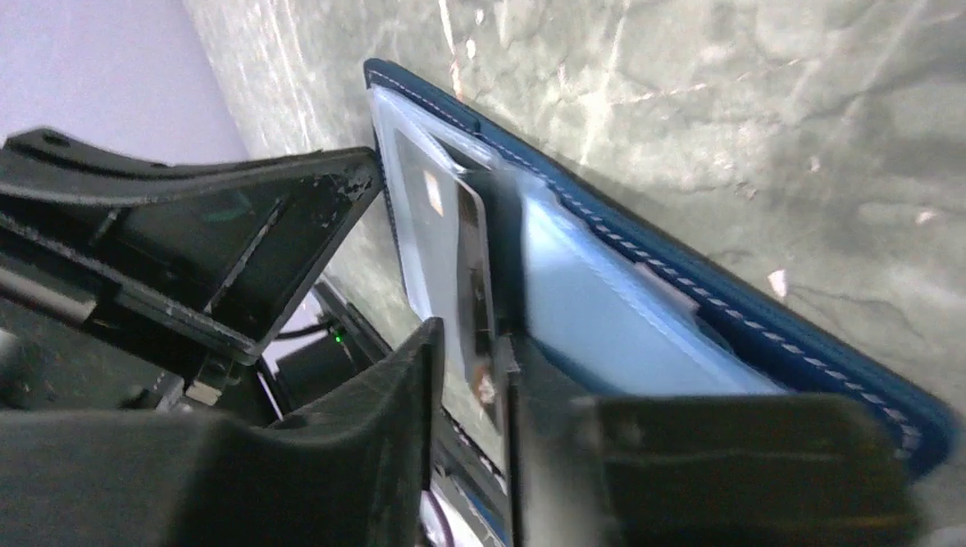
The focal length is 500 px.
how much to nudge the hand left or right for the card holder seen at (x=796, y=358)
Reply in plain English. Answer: Taken left-right from the claw, the card holder seen at (x=796, y=358) is located 51 mm right.
